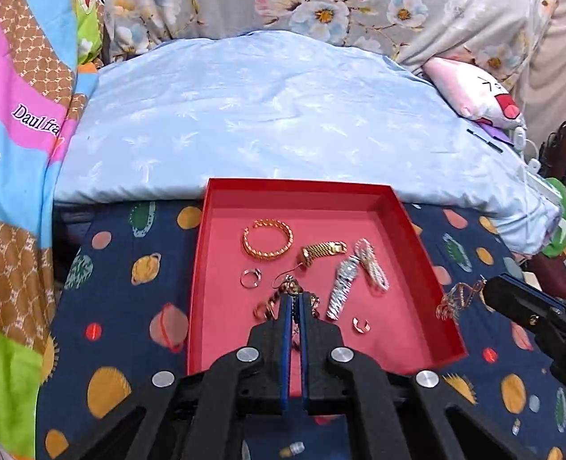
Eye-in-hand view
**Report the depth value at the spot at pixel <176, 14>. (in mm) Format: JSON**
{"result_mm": 706}

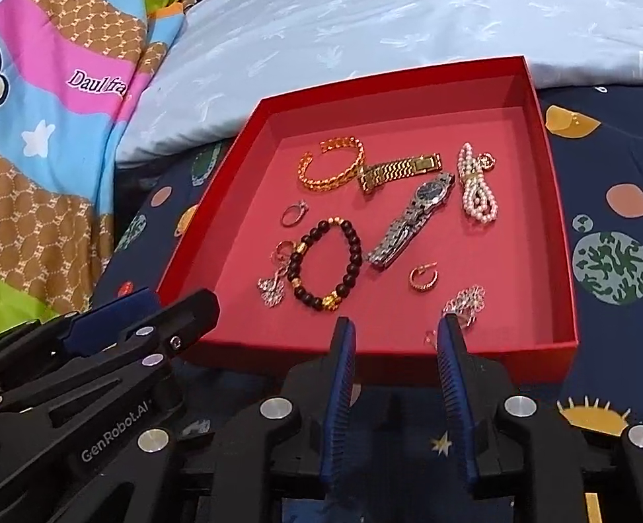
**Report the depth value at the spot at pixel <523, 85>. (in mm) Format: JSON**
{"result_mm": 273}

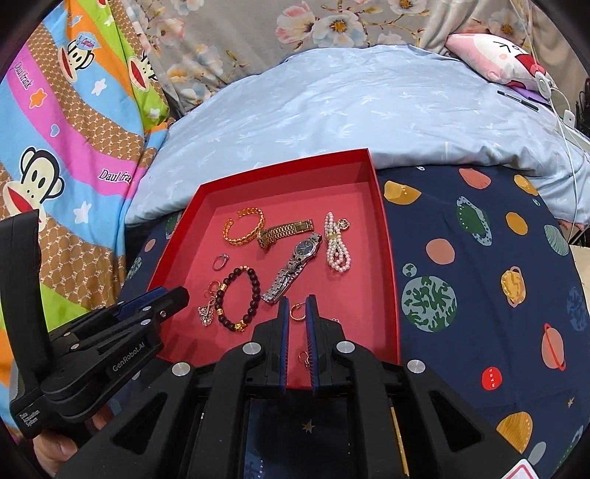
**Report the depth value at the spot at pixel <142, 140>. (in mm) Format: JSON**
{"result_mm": 526}

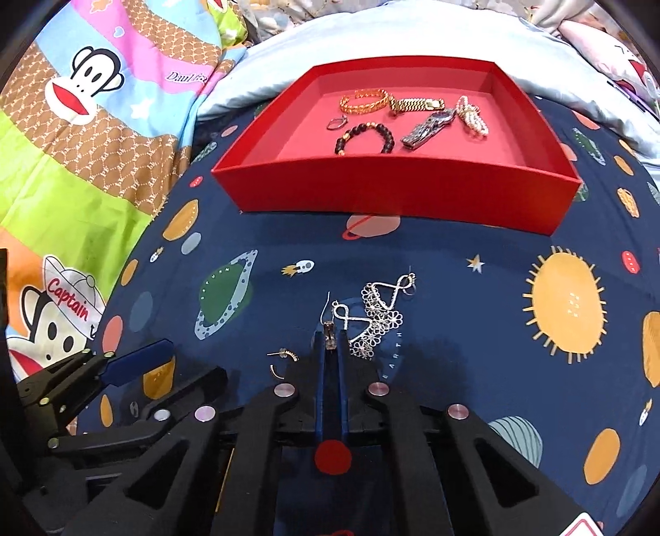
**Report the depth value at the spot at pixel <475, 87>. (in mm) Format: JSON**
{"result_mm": 215}

